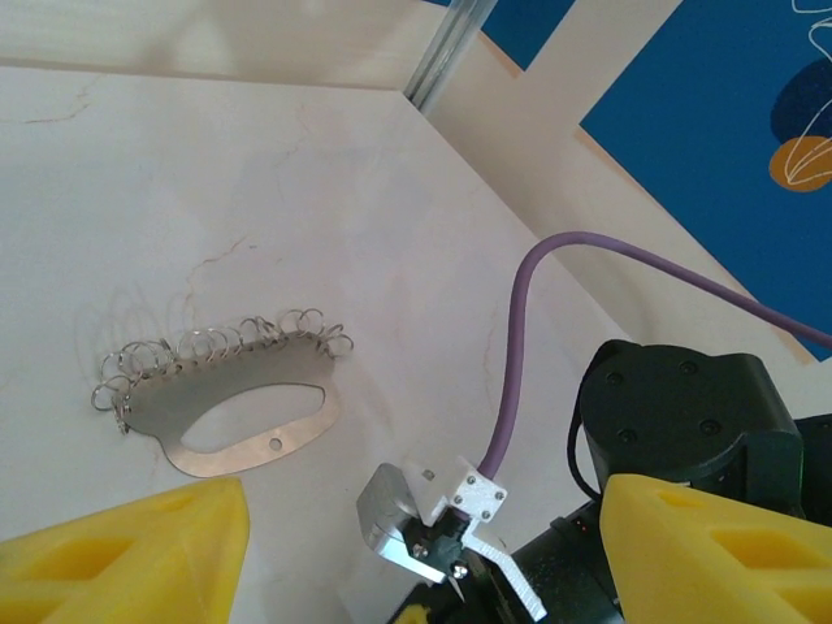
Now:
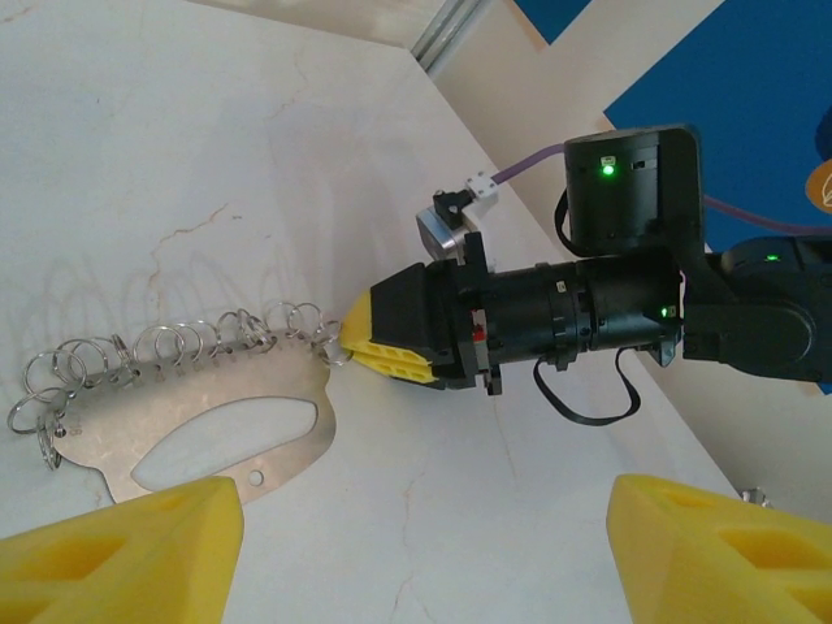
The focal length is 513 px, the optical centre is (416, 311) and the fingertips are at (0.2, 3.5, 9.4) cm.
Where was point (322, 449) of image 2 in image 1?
[330, 422]
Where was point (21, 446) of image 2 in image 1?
[101, 419]
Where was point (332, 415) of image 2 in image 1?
[337, 396]
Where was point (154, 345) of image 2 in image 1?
[191, 346]
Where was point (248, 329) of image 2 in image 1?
[265, 332]
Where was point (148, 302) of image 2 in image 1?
[186, 315]
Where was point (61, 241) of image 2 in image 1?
[119, 274]
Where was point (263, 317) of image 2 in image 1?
[277, 322]
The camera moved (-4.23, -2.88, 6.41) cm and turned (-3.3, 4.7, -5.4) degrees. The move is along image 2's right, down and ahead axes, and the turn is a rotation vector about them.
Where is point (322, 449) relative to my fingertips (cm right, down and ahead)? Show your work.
Same point in image 1: (330, 422)
Lens distortion: small
Corrected for the turn = (330, 422) rotated by (3.3, -4.7, 5.4) degrees = (278, 383)
Shift in y = 383 - 449 = -66 px
Pixels from centre = 383 - 311 = 72 px
Depth = (focal length * move down - pixels from centre * move ahead) / shift = (513 * (-2.88) - 72 * 6.41) / (-66) = (-1477.44 - 461.52) / (-66) = -1938.96 / (-66) = 29.4 cm
Right of the camera = (x - centre x) * depth / focal length = (322 - 416) * 29.4 / 513 = -5.4 cm
Down from the camera = (y - centre y) * depth / focal length = (449 - 311) * 29.4 / 513 = 7.9 cm
From the fingertips = (right, down, depth) - fingertips = (-5.4, 7.9, 29.4) - (0.2, 3.5, 9.4) = (-5.6, 4.4, 20.0) cm
Would closing now pinch that exact spot? no
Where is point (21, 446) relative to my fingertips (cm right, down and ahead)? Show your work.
Same point in image 1: (101, 419)
Lens distortion: small
Corrected for the turn = (101, 419) rotated by (3.3, -4.7, 5.4) degrees = (35, 360)
Shift in y = 360 - 446 = -86 px
Pixels from centre = 360 - 311 = 49 px
Depth = (focal length * move down - pixels from centre * move ahead) / shift = (513 * (-2.88) - 49 * 6.41) / (-86) = (-1477.44 - 314.09) / (-86) = -1791.53 / (-86) = 20.8 cm
Right of the camera ~ -16.3 cm
Down from the camera ~ 5.6 cm
From the fingertips = (right, down, depth) - fingertips = (-16.3, 5.6, 20.8) - (0.2, 3.5, 9.4) = (-16.5, 2.1, 11.4) cm
Would closing now pinch that exact spot? no
